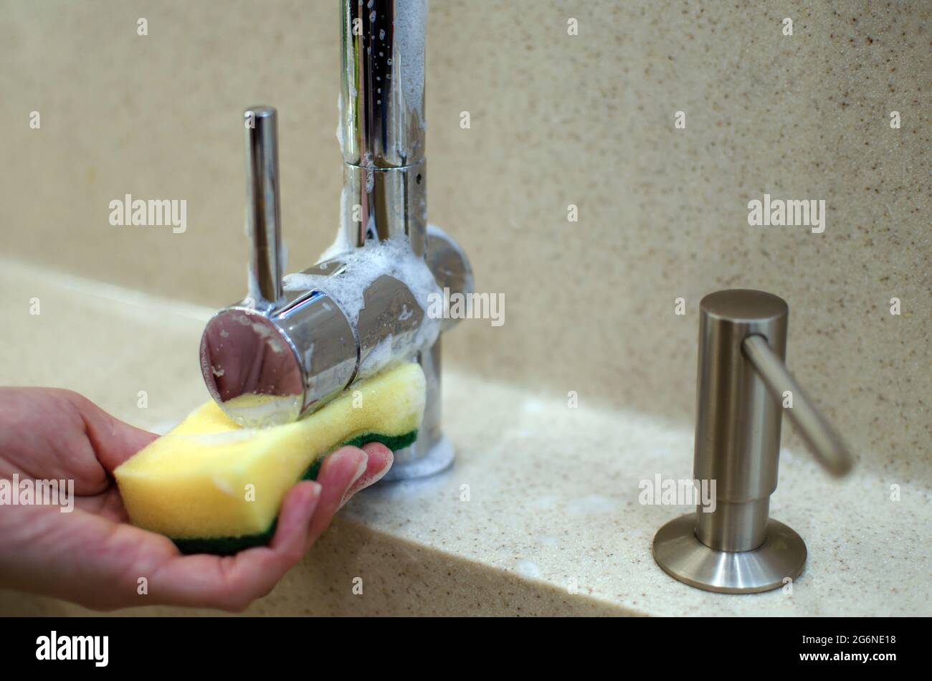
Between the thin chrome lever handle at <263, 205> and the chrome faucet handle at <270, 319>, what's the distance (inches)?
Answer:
About 1.4 inches apart.
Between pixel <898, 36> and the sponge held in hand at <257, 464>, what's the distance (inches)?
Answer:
About 9.9 inches apart.
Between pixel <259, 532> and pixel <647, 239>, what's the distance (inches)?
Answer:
About 7.7 inches apart.
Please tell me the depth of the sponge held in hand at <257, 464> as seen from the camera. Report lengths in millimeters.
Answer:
It's about 474 millimeters away.
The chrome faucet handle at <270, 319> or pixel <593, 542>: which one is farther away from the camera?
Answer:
Pixel <593, 542>, it's more distant.
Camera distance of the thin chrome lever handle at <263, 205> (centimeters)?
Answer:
45.9 centimeters, roughly.
